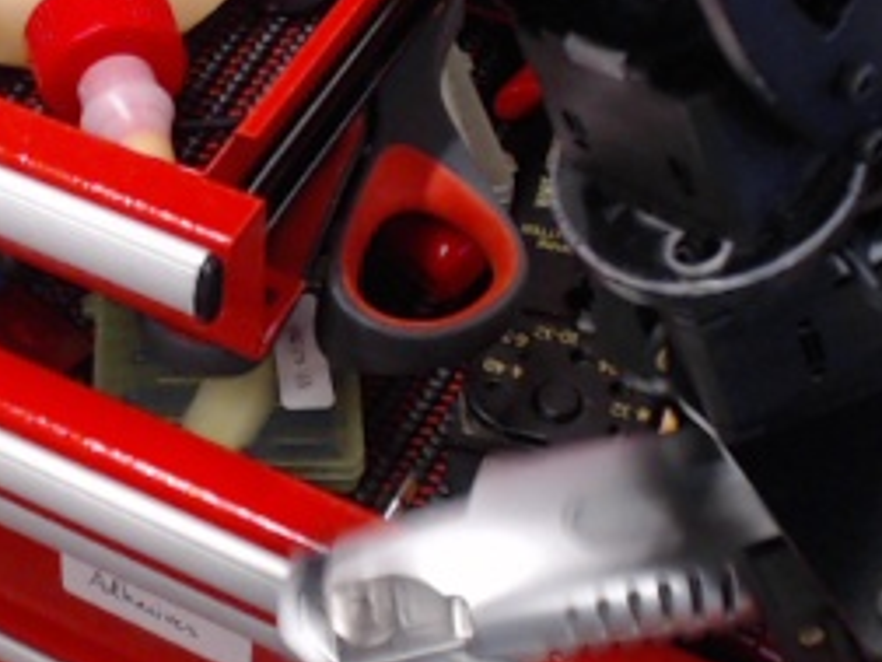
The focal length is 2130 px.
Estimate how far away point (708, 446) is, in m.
0.360
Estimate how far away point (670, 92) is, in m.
0.234
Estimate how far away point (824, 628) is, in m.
0.292
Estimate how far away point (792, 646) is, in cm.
29.5
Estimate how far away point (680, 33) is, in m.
0.236
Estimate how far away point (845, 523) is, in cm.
28.1
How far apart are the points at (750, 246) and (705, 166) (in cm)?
1.7
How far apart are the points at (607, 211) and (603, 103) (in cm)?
2.4
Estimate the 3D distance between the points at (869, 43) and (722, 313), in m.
0.046
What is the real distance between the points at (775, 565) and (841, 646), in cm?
1.5
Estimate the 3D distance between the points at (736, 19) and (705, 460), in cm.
16.7
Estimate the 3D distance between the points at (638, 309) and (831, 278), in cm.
6.5
